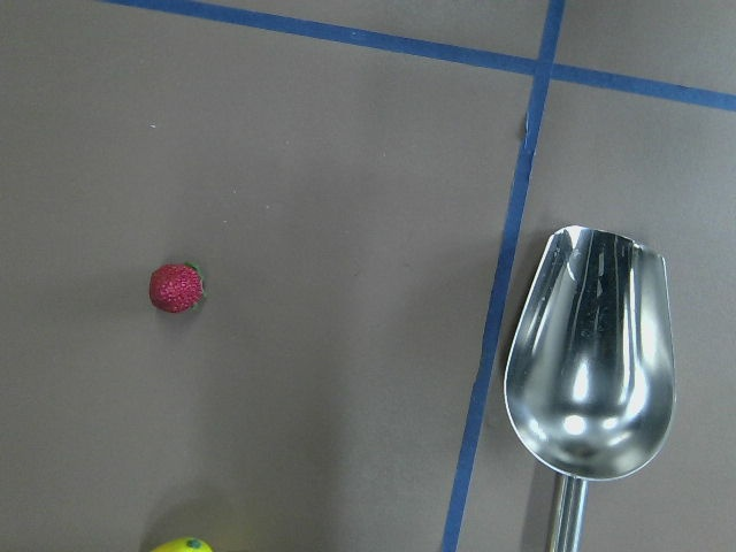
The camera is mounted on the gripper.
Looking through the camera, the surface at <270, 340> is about 34.7 centimeters away.
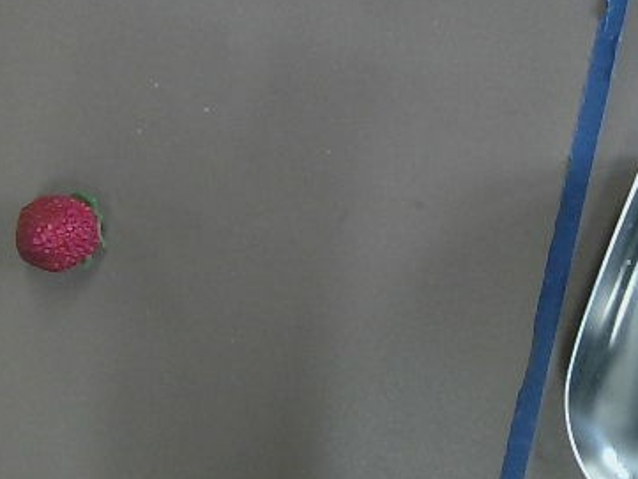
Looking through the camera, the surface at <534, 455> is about 34.0 centimeters away.
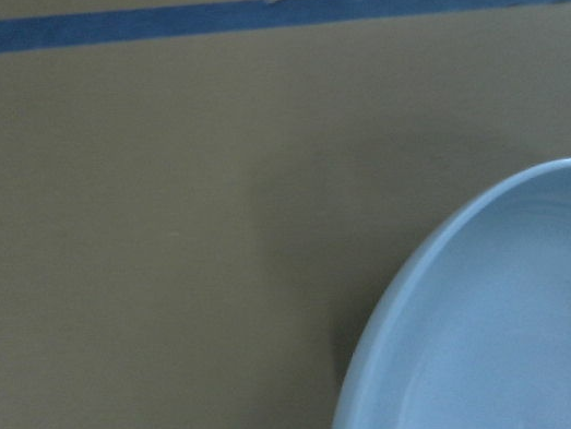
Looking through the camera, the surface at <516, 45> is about 21.3 centimeters away.
